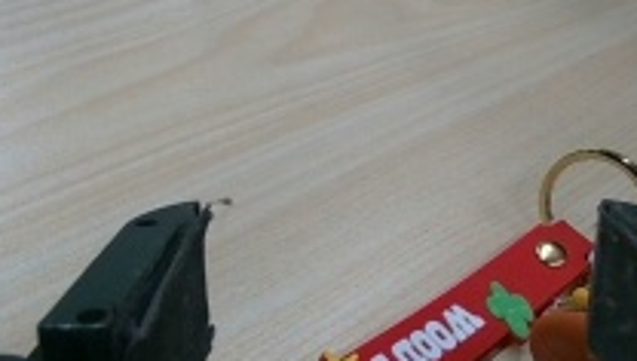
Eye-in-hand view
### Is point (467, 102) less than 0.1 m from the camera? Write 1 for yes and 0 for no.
0

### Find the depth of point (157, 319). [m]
Approx. 0.073 m

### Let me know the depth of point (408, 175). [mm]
Approx. 189 mm

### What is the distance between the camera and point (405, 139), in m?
Approx. 0.200 m

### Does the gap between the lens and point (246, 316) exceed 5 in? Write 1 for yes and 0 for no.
1

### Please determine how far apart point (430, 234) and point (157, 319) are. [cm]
Approx. 11.2 cm

